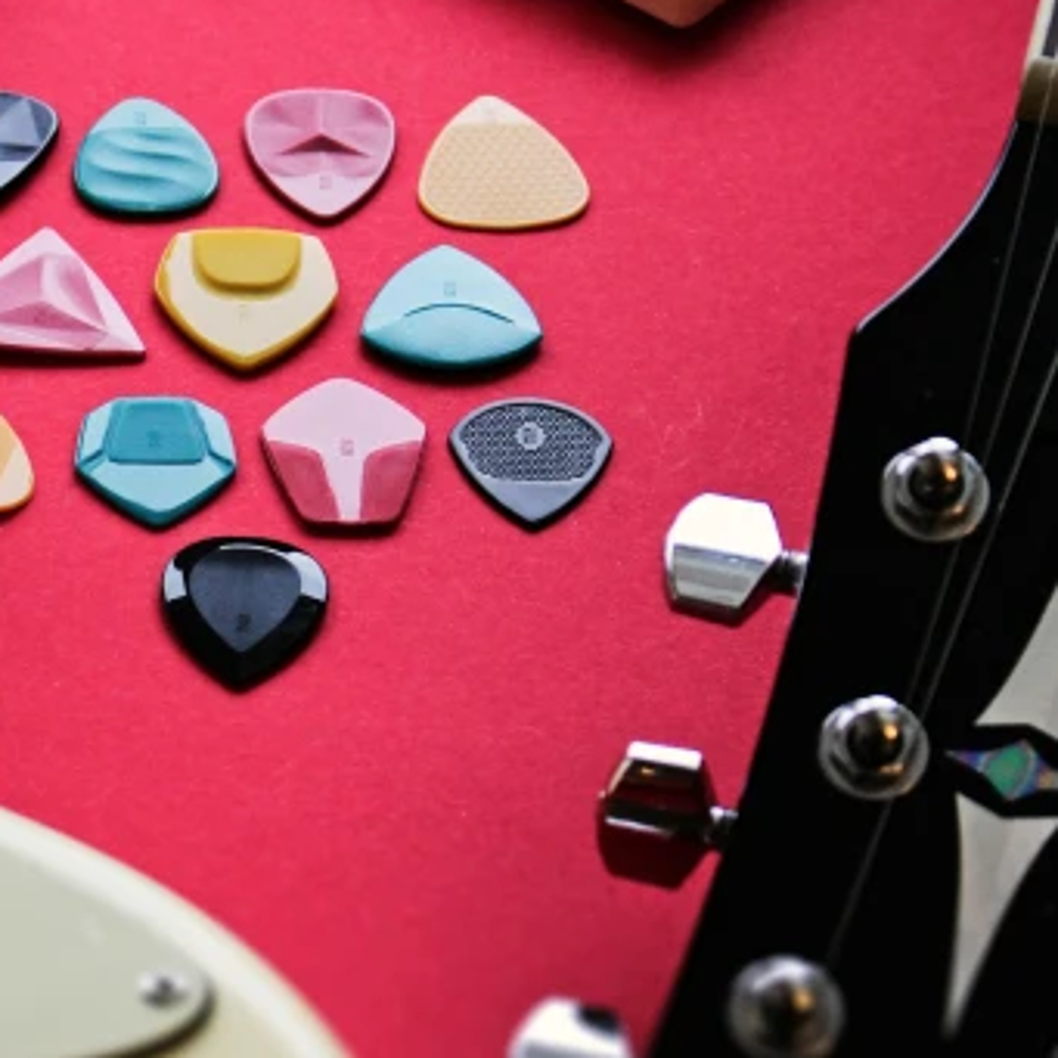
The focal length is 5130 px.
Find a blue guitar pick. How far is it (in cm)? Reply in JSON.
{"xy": [451, 314], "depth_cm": 80.6}
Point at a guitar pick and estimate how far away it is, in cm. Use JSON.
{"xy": [41, 305], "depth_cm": 80.6}
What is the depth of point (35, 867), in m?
0.695
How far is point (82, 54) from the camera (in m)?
0.860
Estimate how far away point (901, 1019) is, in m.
0.672
